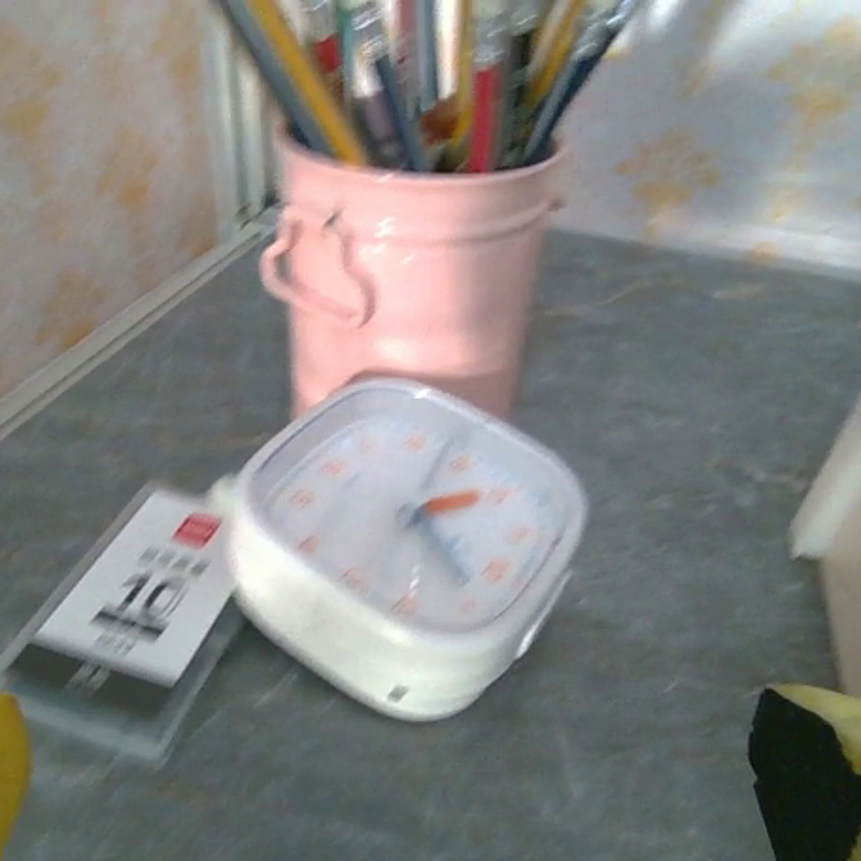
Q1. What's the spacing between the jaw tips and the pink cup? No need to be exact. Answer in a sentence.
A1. I estimate 16 cm.

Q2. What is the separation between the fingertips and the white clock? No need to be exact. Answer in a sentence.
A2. I'd put it at 12 cm.

